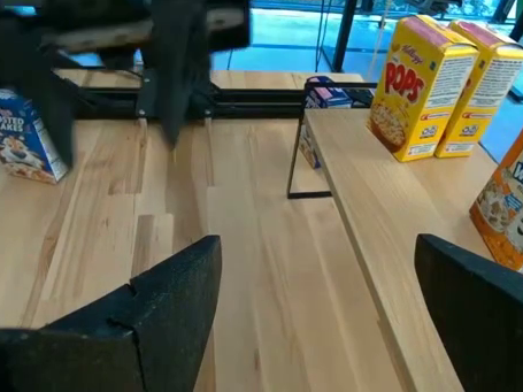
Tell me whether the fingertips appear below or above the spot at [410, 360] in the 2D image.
Above

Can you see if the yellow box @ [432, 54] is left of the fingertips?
No

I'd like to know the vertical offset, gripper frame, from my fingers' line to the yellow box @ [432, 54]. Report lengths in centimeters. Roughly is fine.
5 up

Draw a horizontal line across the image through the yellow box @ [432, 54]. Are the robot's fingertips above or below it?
Below

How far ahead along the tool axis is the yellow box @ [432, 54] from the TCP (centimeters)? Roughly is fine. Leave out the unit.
24

